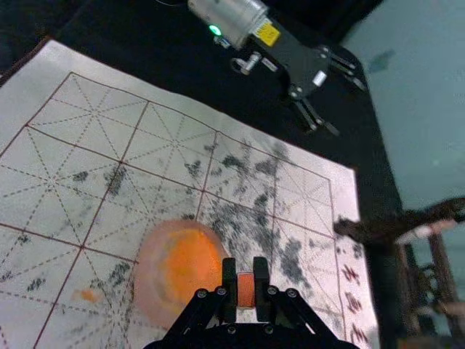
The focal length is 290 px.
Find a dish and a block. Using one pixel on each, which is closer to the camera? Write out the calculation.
Dish: at (174, 272), depth ≈ 27.3 cm
Block: at (246, 289), depth ≈ 15.1 cm
Comparison: 15.1 < 27.3
Answer: block
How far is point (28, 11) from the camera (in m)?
0.374
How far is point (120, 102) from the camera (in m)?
0.358
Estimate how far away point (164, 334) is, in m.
0.253
